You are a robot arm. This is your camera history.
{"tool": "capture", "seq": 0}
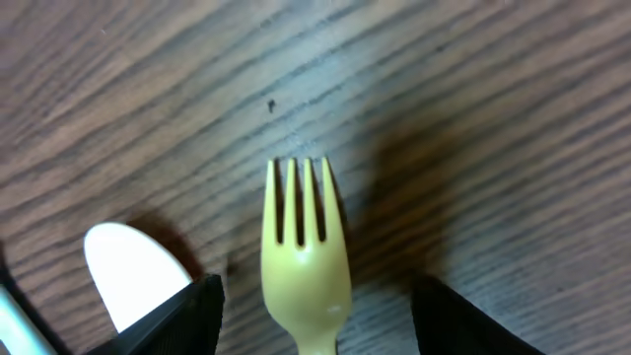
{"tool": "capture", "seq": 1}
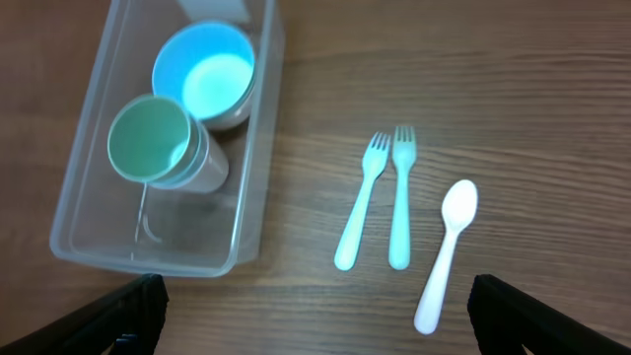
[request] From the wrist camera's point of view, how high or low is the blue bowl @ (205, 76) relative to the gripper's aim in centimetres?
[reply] up 1.7
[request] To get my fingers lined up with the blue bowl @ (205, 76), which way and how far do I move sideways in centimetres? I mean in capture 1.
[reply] left 13.8
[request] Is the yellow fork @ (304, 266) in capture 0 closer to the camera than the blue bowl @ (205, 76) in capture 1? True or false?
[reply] true
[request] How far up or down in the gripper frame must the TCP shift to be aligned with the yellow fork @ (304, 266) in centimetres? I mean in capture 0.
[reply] up 0.9
